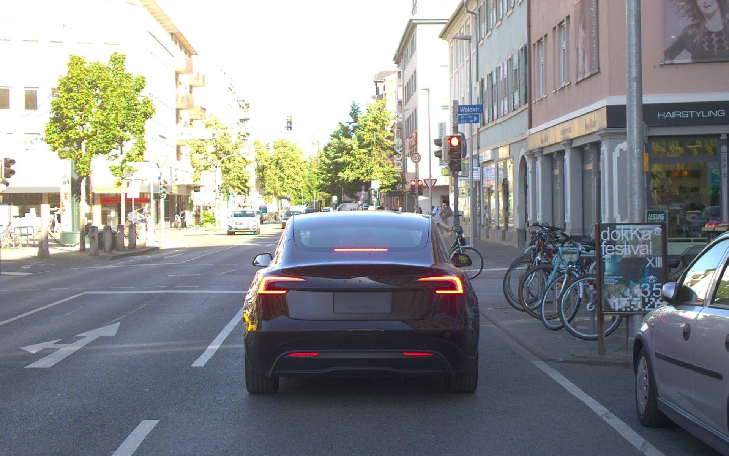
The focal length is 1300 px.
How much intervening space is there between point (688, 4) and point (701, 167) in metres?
6.90

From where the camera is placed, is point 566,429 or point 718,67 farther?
point 718,67

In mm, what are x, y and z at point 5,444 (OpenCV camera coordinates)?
(-2301, 1414, 8400)

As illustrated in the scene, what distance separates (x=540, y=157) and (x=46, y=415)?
115 ft

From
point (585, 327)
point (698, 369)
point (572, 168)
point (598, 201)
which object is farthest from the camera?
point (572, 168)

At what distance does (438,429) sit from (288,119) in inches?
2362

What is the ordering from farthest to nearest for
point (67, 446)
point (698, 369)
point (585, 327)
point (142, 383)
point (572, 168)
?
1. point (572, 168)
2. point (585, 327)
3. point (142, 383)
4. point (67, 446)
5. point (698, 369)

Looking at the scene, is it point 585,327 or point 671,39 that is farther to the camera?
point 671,39

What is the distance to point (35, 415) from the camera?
9.51 metres

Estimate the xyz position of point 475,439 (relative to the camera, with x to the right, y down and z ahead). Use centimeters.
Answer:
(75, 141, 857)

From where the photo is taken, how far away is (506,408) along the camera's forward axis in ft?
31.9

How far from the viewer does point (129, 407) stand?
32.2ft

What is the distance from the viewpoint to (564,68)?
128 ft

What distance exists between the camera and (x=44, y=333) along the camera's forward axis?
1591 cm

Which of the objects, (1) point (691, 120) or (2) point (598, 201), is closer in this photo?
(1) point (691, 120)

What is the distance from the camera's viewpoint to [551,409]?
9.64 meters

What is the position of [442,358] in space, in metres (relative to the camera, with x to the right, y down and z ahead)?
(0.59, 0.98, 9.55)

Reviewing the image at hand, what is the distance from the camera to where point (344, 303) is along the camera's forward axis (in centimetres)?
956

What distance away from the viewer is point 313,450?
810 cm

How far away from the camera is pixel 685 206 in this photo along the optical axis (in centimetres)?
3476

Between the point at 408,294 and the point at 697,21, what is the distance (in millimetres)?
23014

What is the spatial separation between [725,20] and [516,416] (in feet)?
76.0

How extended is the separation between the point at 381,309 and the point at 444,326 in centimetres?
48
